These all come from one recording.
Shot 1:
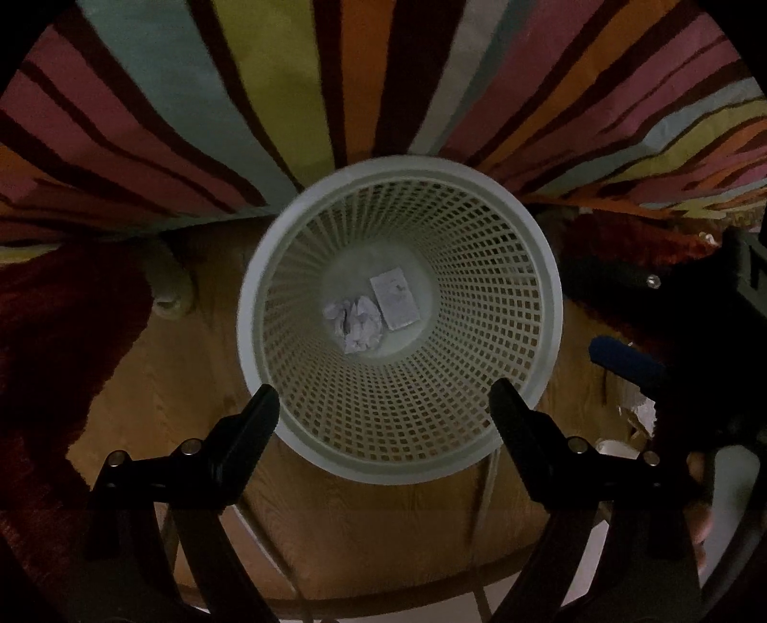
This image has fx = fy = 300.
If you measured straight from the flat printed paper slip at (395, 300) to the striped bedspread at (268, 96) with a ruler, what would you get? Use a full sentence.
Taking depth into account, the flat printed paper slip at (395, 300) and the striped bedspread at (268, 96) are 0.326 m apart.
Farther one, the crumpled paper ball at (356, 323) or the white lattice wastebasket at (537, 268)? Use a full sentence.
Given the crumpled paper ball at (356, 323) and the white lattice wastebasket at (537, 268), the farther one from the lens is the crumpled paper ball.
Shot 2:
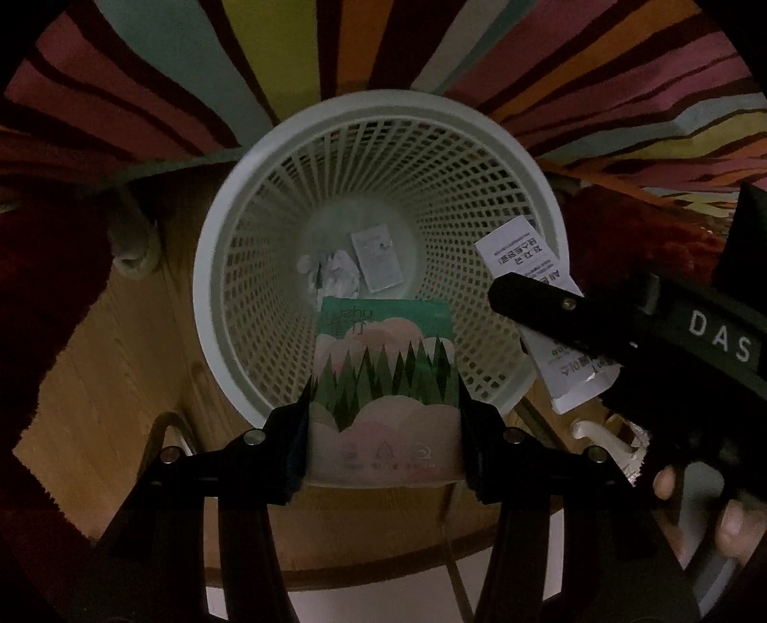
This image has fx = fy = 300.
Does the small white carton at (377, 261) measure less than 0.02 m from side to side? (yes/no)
no
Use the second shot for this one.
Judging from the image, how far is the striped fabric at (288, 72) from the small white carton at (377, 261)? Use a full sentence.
distance from the striped fabric at (288, 72) to the small white carton at (377, 261) is roughly 0.273 m
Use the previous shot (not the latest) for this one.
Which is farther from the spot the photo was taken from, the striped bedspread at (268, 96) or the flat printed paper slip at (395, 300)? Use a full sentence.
Of the striped bedspread at (268, 96) and the flat printed paper slip at (395, 300), the camera is farther from the flat printed paper slip.
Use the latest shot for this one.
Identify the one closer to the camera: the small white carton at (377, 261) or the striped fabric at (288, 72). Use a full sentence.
Comparing how far the small white carton at (377, 261) and the striped fabric at (288, 72) are from the camera, the nearer is the striped fabric.
